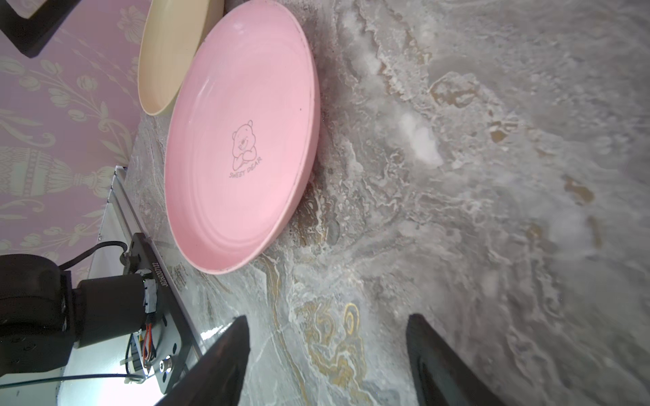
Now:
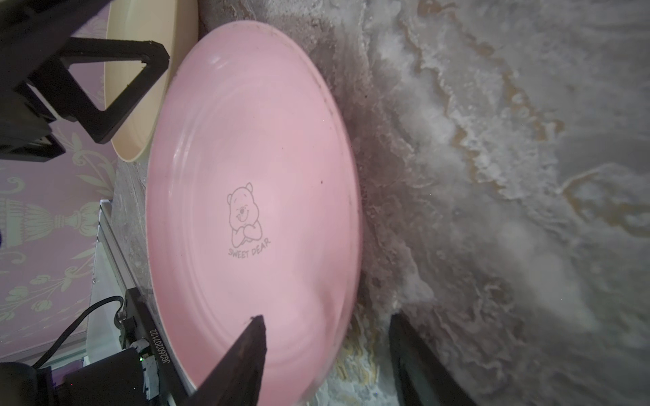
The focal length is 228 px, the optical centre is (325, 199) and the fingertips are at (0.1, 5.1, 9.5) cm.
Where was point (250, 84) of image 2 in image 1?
[260, 45]
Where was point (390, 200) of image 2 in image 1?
[342, 115]
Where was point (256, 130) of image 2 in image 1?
[258, 81]
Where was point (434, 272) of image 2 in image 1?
[364, 154]
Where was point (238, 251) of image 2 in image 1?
[237, 172]
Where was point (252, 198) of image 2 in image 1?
[251, 130]
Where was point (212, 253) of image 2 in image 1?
[215, 180]
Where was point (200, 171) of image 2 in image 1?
[213, 117]
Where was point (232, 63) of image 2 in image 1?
[250, 30]
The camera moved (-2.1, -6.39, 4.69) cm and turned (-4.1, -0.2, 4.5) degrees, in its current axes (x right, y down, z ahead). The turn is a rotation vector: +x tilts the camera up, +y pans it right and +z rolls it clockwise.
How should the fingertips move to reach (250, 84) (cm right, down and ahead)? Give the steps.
Match in image 1: (260, 45)
Lens distortion: small, but non-square pixels can throw off triangulation
Depth ≈ 13.6 cm
Right of the camera ≈ -4.5 cm
Down from the camera ≈ -6.4 cm
From the fingertips = (right, down, depth) − fingertips = (-4.5, -6.4, 13.6) − (0.1, 5.1, 9.5) = (-4.6, -11.5, 4.1) cm
Is that point where the fingertips would close? no
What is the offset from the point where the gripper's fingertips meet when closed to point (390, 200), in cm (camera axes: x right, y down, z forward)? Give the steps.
Match in image 1: (342, 115)
Lens distortion: small, but non-square pixels can throw off triangulation
Depth ≈ 10.0 cm
Right of the camera = (x − centre x) × depth / focal length = (390 − 325) × 10.0 / 228 = 2.9 cm
Down from the camera = (y − centre y) × depth / focal length = (200 − 199) × 10.0 / 228 = 0.0 cm
From the fingertips = (right, down, depth) − fingertips = (2.9, 0.0, 10.0) − (0.1, 5.1, 9.5) = (2.8, -5.1, 0.5) cm
Is that point where the fingertips would close? no
